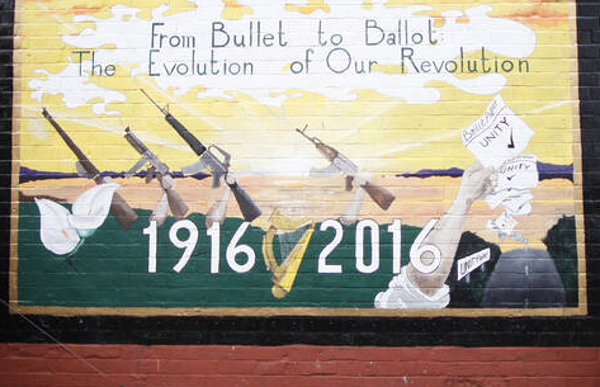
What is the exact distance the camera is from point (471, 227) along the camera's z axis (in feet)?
18.0

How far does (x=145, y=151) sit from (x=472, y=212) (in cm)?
255

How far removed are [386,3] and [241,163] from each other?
66.2 inches

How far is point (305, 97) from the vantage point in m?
5.56

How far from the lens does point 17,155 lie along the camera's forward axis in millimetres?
5446

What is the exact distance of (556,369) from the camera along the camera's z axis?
540 cm

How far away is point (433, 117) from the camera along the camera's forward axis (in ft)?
18.3

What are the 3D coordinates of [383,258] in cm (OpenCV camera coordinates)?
(63, 49, 546)

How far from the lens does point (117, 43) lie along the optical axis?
5.57 metres

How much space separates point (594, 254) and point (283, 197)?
236 cm

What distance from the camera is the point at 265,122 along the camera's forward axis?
18.1 feet

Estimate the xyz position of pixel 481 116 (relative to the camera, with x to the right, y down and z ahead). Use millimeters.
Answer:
(1374, -588, 5579)

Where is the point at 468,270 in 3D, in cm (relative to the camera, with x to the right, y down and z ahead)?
(126, 58, 546)

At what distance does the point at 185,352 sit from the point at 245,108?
6.34ft

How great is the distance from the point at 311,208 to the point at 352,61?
119 cm

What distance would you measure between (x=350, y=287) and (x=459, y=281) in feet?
2.67

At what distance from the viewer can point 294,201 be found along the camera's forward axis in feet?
17.9

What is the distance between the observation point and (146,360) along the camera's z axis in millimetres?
5311
